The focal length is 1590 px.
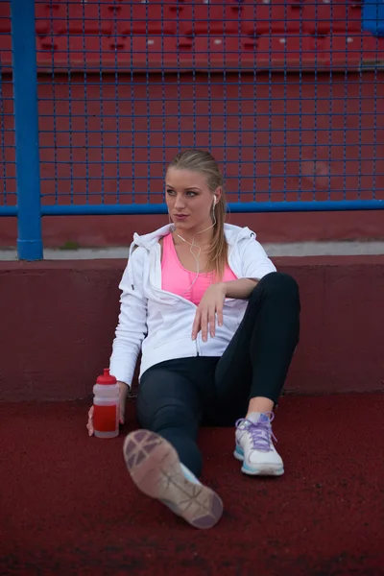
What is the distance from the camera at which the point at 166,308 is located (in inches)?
254

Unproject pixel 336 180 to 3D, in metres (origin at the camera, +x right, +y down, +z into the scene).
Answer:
(0.84, -0.63, 9.28)

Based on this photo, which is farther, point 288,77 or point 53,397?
point 288,77

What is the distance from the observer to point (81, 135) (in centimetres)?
1021

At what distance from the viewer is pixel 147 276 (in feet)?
21.7

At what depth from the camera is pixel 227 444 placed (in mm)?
6305

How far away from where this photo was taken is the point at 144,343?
653 centimetres

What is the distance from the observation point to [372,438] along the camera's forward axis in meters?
6.59

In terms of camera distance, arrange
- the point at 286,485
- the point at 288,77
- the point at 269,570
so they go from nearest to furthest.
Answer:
the point at 269,570 < the point at 286,485 < the point at 288,77

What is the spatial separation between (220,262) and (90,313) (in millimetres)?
1189

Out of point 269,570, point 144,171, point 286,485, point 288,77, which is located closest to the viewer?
point 269,570

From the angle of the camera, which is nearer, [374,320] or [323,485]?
[323,485]

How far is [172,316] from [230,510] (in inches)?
61.8

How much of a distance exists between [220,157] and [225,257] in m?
5.68

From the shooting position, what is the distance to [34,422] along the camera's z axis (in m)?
7.00

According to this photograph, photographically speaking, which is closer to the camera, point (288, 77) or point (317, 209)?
point (317, 209)

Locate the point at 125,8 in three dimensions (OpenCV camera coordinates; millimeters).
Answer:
(-557, -2335, 13258)

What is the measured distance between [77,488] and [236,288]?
1.03 m

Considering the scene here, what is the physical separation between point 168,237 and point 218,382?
1036 millimetres

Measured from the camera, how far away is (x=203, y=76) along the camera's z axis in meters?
13.2

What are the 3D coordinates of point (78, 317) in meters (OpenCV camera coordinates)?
(-0.54, 0.14, 7.52)

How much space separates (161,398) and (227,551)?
1.34m

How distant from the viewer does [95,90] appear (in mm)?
12742
